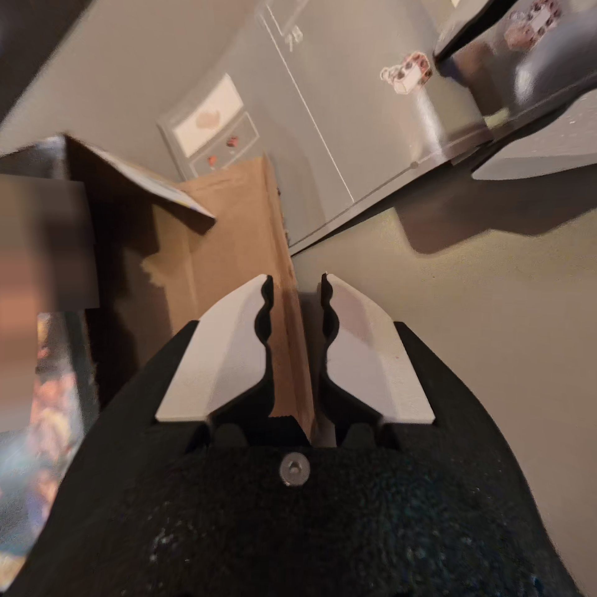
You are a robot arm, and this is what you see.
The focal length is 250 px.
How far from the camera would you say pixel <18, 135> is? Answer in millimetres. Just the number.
216
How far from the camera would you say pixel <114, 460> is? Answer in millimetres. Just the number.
54
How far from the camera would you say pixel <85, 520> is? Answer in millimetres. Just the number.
45
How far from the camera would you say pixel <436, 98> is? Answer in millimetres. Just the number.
119
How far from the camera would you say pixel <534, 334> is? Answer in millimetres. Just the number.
146
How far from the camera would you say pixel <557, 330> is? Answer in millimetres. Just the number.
143
